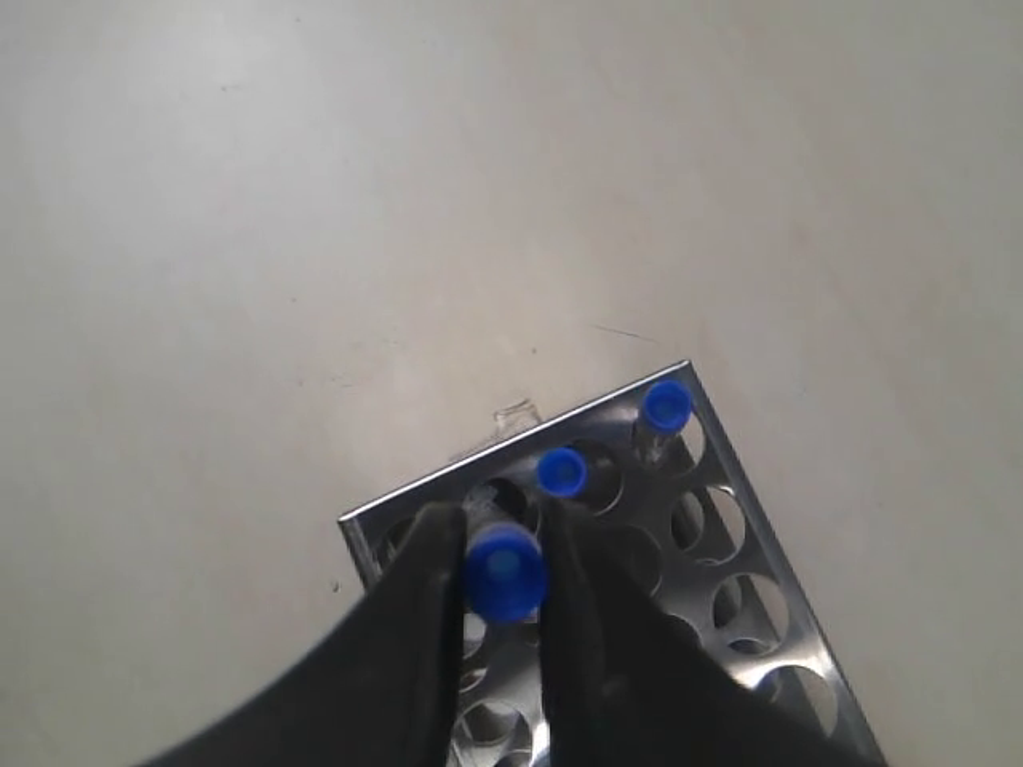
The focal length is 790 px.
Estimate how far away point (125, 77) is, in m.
0.324
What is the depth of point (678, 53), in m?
0.342
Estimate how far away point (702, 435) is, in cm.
22.4
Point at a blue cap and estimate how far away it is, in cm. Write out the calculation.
Location: (505, 574)
Edge pixels: (505, 523), (505, 622)
Size in pixels = 622 - 523 = 99 px
True size ≈ 1.4 cm
Distance from the camera = focal length · true size / size in pixels = 790 · 1.4 / 99 = 11.2 cm
